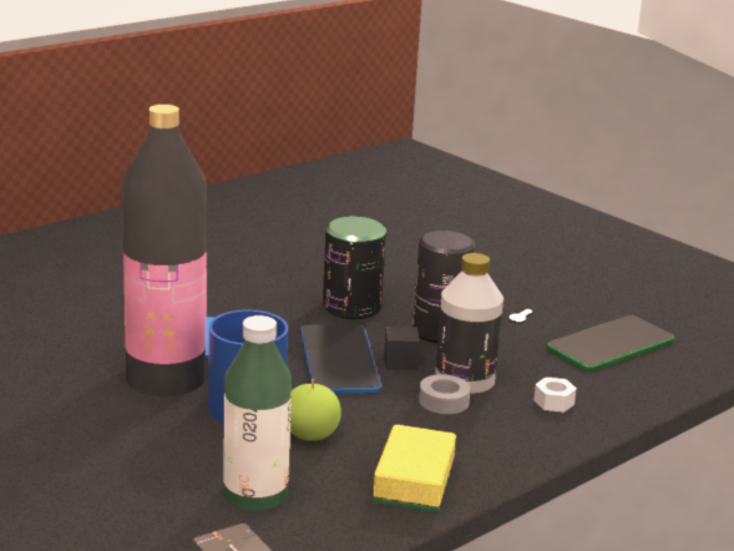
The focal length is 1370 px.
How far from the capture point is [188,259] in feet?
4.709

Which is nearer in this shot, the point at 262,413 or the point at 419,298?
the point at 262,413

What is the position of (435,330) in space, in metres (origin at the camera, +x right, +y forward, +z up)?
(0.081, 1.632, -0.066)

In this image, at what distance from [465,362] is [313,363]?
17.5cm

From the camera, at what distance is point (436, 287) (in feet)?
5.283

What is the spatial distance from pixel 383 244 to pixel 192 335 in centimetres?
30.2

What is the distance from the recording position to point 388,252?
1.890 meters

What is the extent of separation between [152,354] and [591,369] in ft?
1.660

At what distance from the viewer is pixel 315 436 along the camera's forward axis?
140.0 centimetres

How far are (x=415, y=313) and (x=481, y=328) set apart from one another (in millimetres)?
161

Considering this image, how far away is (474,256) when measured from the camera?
4.953 feet

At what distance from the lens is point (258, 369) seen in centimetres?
124.7

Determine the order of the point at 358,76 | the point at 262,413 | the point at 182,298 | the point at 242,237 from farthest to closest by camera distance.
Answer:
the point at 358,76
the point at 242,237
the point at 182,298
the point at 262,413

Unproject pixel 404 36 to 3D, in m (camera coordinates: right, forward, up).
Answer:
(0.062, 2.274, 0.395)

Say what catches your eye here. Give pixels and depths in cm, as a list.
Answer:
- bottle (470, 325): 149.9 cm
- can (436, 276): 160.5 cm
- phone (340, 358): 157.5 cm

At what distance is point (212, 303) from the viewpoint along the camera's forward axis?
67.33 inches

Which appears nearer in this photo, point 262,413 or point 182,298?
point 262,413

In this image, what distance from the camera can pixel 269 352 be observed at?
49.29 inches
